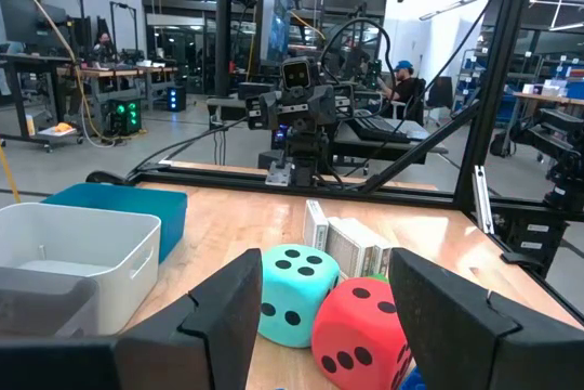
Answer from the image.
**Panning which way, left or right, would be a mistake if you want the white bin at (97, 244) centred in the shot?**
right

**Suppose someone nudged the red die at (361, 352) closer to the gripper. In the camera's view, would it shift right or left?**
left

